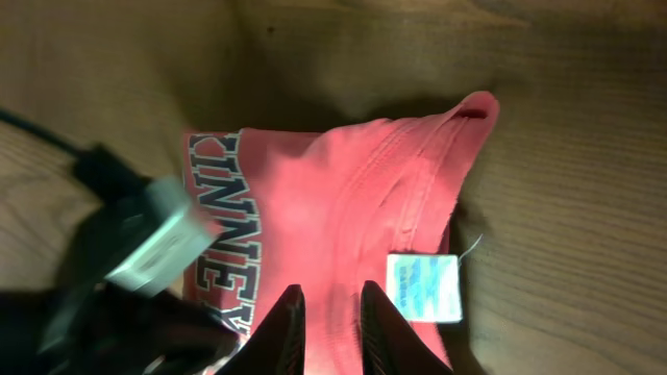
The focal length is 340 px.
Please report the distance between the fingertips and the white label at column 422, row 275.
0.081 m

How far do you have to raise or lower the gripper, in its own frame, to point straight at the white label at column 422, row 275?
0.036 m down

